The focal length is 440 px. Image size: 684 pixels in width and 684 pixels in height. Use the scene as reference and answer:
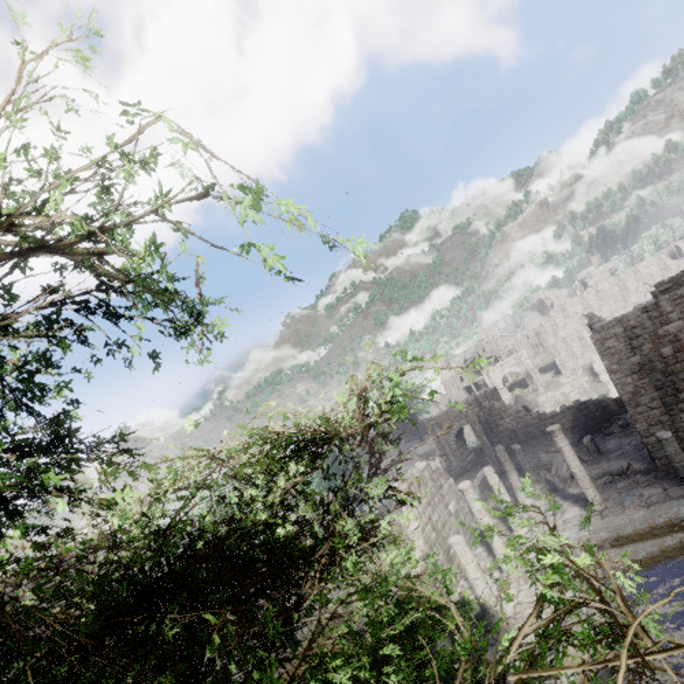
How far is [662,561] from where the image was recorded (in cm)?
1318

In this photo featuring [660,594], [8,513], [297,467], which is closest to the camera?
[8,513]

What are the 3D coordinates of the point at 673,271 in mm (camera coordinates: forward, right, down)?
(57369, 43682, -8988)

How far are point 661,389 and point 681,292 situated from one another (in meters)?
4.22

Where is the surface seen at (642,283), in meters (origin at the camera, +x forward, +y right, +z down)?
(59.39, 40.97, -7.64)

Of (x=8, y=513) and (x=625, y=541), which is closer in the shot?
(x=8, y=513)

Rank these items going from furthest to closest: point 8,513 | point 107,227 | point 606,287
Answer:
point 606,287, point 8,513, point 107,227

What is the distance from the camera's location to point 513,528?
19308 millimetres

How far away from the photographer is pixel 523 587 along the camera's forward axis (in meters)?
15.1

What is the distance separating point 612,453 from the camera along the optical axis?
23.2m

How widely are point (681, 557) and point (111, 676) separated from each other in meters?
16.2

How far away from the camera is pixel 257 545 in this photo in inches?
187

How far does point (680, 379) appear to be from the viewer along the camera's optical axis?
1853 cm

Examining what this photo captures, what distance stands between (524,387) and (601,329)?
54.5 meters

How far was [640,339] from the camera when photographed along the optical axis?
19.1 meters

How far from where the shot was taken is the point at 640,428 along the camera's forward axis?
1907 centimetres

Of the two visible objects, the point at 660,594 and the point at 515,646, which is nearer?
the point at 515,646

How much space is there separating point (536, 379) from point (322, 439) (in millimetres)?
67785

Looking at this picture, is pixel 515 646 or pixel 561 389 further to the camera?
pixel 561 389

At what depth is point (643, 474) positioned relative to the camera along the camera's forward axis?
62.4ft

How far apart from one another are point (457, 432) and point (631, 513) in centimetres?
2753

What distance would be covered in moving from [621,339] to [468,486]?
9679 millimetres

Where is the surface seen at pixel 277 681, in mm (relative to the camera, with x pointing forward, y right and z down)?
(1565, -246, 1300)
